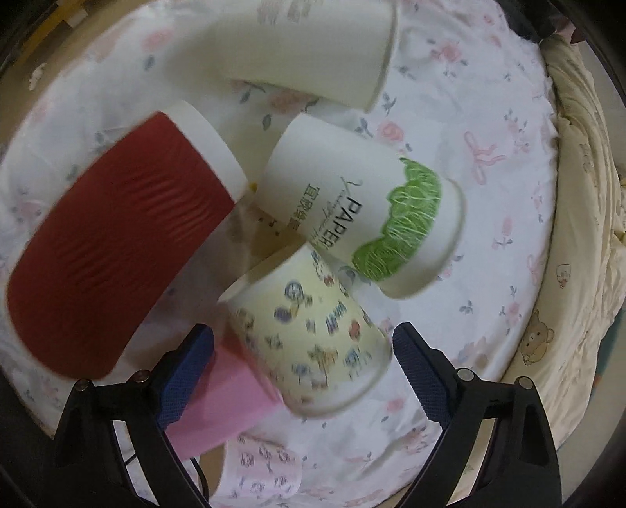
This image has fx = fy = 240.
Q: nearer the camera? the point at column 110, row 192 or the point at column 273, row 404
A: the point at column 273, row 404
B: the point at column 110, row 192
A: B
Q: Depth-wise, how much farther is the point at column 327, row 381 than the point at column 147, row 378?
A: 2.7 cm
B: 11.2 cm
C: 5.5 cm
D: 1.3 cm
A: A
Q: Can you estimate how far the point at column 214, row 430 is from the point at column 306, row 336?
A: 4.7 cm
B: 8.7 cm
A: B
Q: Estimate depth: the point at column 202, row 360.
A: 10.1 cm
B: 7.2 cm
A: A
